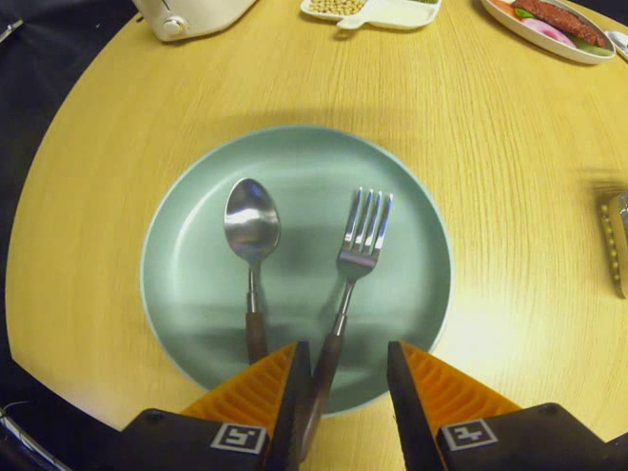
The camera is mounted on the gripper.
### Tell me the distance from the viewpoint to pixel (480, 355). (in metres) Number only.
0.166

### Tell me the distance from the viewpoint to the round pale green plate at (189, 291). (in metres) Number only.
0.201

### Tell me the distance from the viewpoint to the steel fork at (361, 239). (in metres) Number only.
0.187

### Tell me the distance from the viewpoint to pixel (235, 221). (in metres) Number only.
0.204

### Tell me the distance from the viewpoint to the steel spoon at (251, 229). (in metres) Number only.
0.202

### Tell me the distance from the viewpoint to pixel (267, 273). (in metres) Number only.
0.201

